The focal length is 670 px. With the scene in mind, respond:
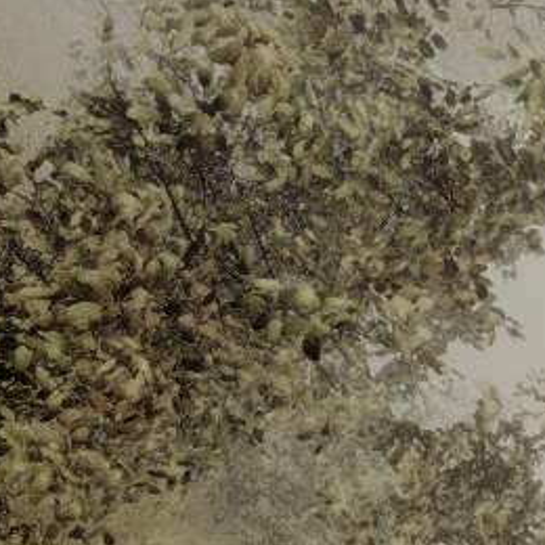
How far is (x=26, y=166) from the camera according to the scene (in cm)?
565

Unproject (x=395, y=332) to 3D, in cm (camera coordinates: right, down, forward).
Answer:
(60, 29, 317)

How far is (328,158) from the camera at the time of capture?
422 centimetres

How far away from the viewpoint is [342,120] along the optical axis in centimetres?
373

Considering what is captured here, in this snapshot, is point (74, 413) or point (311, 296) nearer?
point (311, 296)

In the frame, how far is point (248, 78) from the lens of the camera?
406 centimetres

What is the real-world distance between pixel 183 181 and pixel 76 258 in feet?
5.08

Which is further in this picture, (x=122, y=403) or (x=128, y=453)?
(x=128, y=453)

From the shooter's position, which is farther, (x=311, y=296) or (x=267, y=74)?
(x=267, y=74)

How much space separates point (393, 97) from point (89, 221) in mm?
2427

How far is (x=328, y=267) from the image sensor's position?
5.45 m

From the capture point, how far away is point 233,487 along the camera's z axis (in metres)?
11.4

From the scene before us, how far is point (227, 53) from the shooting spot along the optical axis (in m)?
4.13

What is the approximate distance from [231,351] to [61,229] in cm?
171

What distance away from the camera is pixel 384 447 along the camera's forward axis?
6.03 metres

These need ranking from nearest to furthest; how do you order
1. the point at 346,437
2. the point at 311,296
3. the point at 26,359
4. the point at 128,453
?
the point at 311,296 → the point at 26,359 → the point at 128,453 → the point at 346,437

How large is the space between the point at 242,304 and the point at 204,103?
1135 millimetres

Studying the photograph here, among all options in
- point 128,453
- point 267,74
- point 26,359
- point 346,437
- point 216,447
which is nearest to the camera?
point 267,74

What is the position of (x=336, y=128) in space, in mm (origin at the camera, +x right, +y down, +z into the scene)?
(490, -964, 4887)

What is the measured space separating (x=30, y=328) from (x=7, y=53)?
1942 centimetres

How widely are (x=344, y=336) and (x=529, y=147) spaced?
215cm

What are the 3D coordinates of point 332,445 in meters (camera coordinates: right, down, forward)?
(1.00, 2.85, 10.70)

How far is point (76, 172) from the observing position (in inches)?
200
